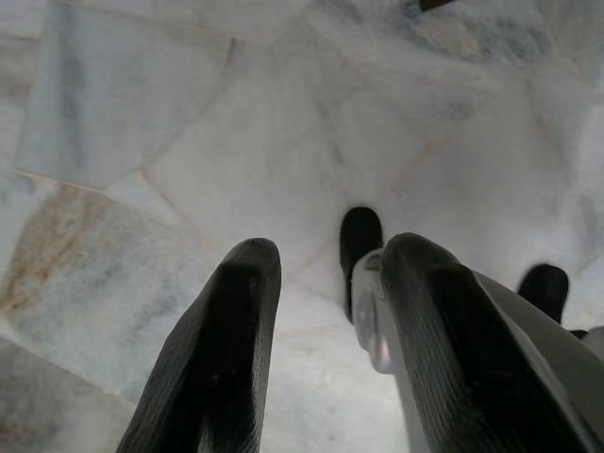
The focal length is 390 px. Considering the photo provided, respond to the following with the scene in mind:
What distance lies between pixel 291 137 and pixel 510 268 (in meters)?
0.430

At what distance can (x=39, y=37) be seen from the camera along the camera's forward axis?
2.263ft

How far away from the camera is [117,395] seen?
701mm

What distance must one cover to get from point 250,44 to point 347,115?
0.683 ft

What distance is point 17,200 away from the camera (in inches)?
27.74

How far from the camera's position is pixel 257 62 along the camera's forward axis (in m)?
0.658

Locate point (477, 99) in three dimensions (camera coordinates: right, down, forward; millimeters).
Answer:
(286, -211, 635)

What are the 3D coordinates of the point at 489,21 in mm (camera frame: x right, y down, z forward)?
(306, -340, 632)

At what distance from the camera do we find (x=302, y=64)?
25.68 inches

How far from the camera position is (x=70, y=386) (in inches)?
27.87

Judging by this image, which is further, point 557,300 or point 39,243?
point 39,243

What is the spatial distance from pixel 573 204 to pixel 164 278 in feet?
2.327

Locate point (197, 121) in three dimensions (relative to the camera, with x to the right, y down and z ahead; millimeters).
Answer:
(-187, -183, 669)

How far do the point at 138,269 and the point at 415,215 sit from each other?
1.631 feet

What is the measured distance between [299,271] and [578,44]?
0.591 metres

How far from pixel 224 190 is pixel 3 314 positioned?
483 mm

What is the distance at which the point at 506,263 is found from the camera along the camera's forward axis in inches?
25.24

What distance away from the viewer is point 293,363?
67.2cm

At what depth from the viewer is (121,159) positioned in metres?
0.683

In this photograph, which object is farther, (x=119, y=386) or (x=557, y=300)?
(x=119, y=386)
